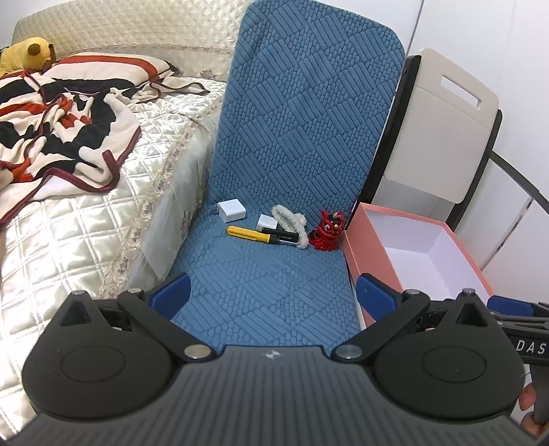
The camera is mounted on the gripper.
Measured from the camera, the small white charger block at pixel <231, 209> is 24.5 inches away.
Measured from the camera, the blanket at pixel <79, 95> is 26.0 inches away.
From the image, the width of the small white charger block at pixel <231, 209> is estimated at 2.5 inches.
